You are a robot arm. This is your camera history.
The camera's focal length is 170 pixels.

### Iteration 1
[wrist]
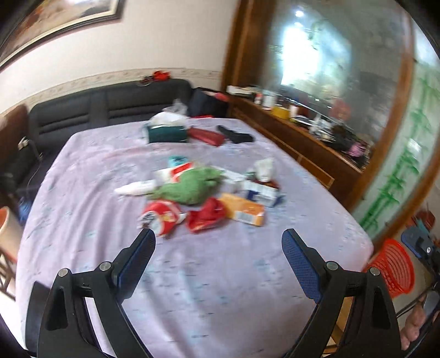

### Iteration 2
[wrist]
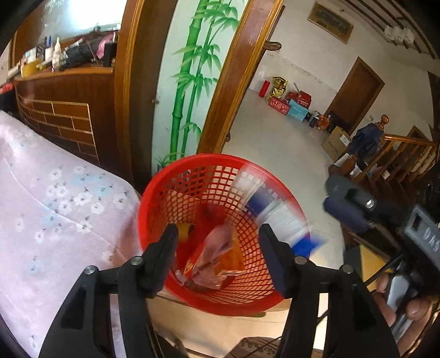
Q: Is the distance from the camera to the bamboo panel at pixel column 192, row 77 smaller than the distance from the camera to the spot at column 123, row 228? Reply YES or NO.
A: NO.
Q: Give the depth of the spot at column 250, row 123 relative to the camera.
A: About 231.2 centimeters.
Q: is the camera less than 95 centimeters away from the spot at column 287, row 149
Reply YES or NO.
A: NO.
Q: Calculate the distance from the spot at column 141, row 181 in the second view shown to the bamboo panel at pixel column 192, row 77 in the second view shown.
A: About 45.2 centimeters.
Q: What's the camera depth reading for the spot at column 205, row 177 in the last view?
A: About 25.4 centimeters.
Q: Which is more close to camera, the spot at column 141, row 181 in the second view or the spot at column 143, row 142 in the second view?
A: The spot at column 143, row 142 in the second view.
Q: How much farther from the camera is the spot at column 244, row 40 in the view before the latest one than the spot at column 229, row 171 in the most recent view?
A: 75.4 centimeters.
